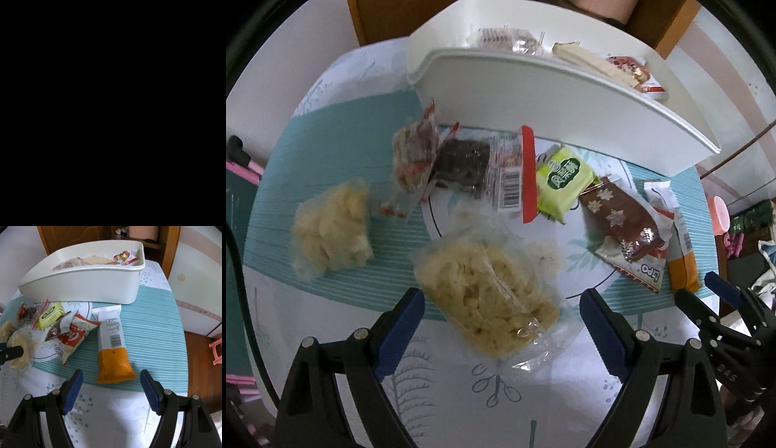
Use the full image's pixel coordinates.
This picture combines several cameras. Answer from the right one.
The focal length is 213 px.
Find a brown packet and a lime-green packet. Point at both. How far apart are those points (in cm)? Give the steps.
Brown packet: pixel (620, 217), depth ≈ 14.2 cm
Lime-green packet: pixel (564, 182), depth ≈ 15.5 cm
Offset in the image plane ≈ 4.9 cm
Depth offset = 15.5 - 14.2 = 1.3 cm
Distance = √(offset in the image plane² + depth offset²) = √(4.9² + 1.3²) = 5.1 cm
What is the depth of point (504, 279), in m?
0.112
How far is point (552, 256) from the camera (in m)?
0.155
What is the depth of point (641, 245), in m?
0.130
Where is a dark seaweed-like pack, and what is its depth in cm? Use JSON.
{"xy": [459, 165], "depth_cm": 15.0}
